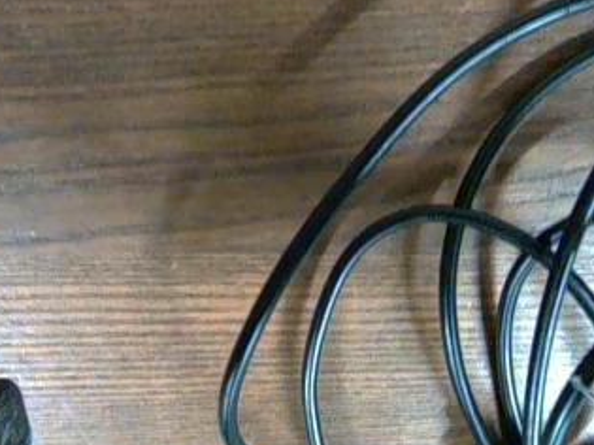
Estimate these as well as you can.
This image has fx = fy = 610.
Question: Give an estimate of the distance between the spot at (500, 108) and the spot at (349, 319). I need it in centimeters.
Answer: Estimated: 5.4 centimeters.

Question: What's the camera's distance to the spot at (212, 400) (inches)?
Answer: Approximately 5.4 inches.

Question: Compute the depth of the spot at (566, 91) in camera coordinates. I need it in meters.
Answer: About 0.121 meters from the camera.

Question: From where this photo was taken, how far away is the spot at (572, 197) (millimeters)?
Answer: Close to 126 millimeters.

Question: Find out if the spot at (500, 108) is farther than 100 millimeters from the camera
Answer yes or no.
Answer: yes

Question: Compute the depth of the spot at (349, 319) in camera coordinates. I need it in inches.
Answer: Its depth is about 5.2 inches.

